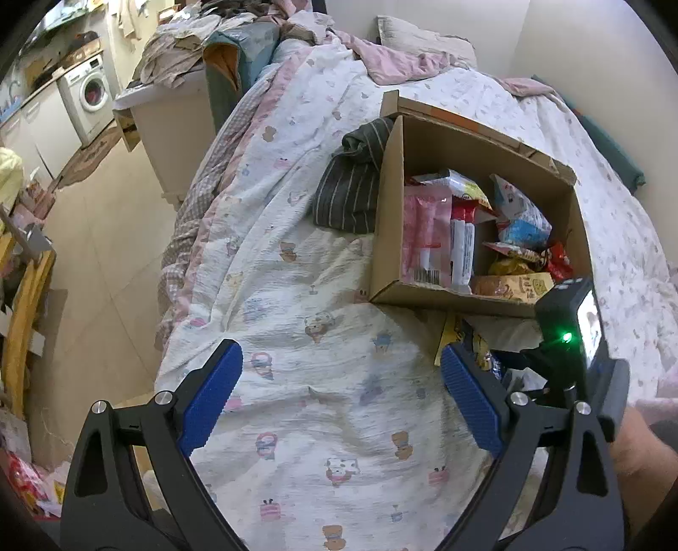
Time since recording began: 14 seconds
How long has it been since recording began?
It has been 14 seconds since recording began.

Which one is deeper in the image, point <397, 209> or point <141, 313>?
Point <141, 313>

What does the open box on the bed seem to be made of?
Brown cardboard

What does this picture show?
A gripper with two padded jaws is held over a bed in a cluttered room, near an open box of packaged items.

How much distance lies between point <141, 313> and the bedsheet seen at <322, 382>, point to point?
821 mm

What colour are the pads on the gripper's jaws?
The pads are blue.

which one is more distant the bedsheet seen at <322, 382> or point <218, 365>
The bedsheet seen at <322, 382>

